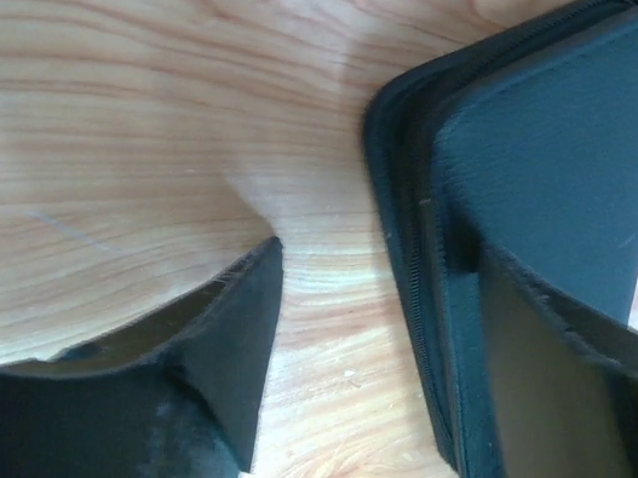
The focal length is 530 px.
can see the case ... True
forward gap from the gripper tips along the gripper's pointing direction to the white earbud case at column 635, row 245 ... No white earbud case visible
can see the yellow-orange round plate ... False
